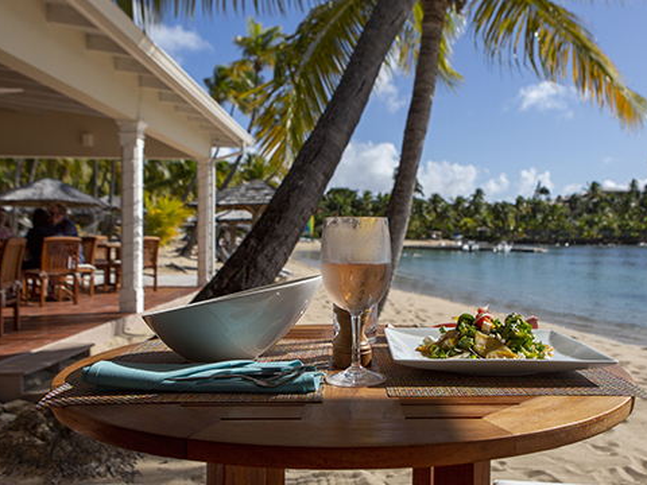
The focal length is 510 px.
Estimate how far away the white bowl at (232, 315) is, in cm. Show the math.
Edge pixels: (145, 323), (321, 281)
True size ≈ 30.7 cm
Apparent size = sqrt((321 - 145)^2 + (323 - 281)^2) = 181 px
Depth = focal length * true size / apparent size = 510 * 30.7 / 181 = 86.5 cm
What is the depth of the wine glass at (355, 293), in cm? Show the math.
Edge pixels: (356, 216), (356, 387)
True size ≈ 27.0 cm
Apparent size = 387 - 216 = 171 px
Depth = focal length * true size / apparent size = 510 * 27.0 / 171 = 80.5 cm
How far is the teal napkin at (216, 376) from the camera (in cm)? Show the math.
Edge pixels: (80, 376), (323, 376)
True size ≈ 36.8 cm
Apparent size = 323 - 80 = 243 px
Depth = focal length * true size / apparent size = 510 * 36.8 / 243 = 77.2 cm
